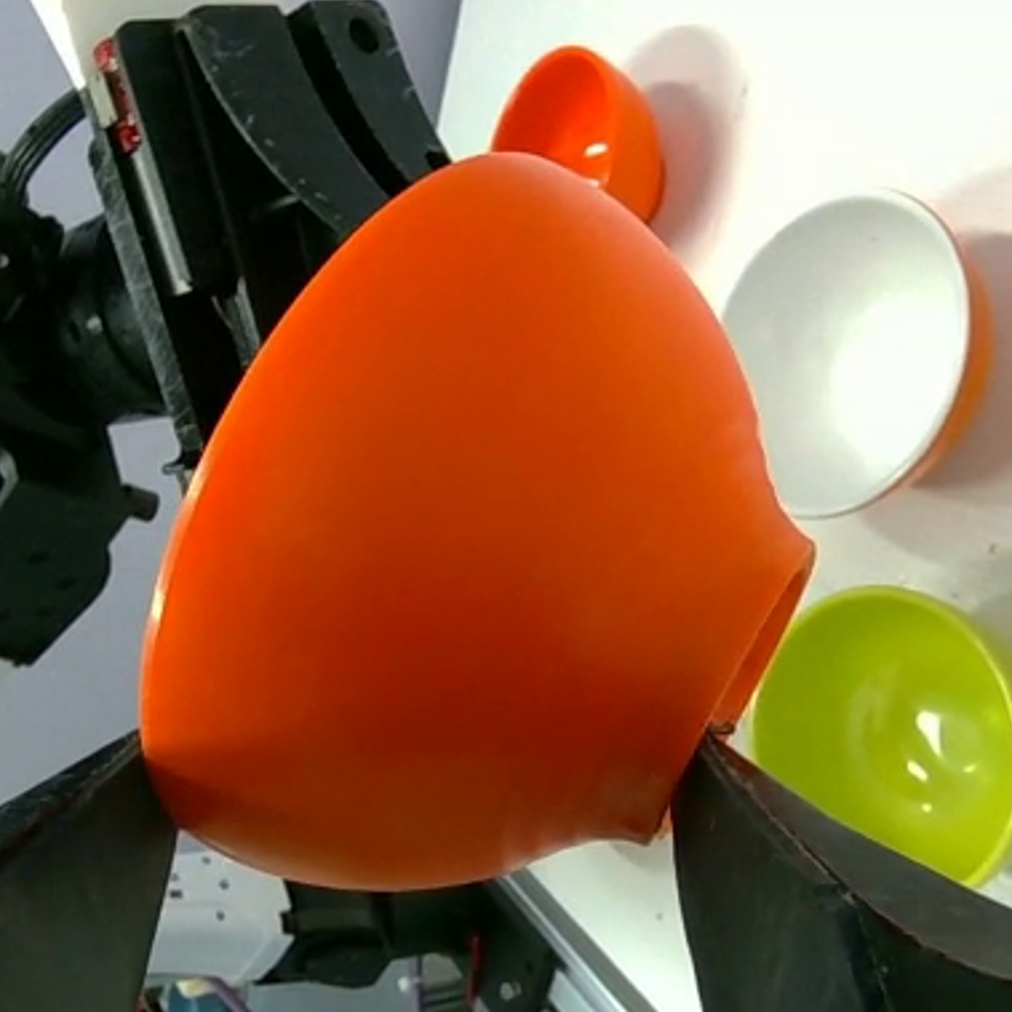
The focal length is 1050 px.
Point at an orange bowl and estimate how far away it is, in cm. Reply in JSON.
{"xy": [481, 559], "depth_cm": 11.2}
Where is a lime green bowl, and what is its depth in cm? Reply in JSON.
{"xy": [893, 714], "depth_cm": 39.2}
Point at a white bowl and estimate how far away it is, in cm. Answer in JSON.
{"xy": [850, 313], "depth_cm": 42.5}
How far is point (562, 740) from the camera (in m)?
0.122
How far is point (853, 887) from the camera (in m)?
0.089
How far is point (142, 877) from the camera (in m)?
0.133
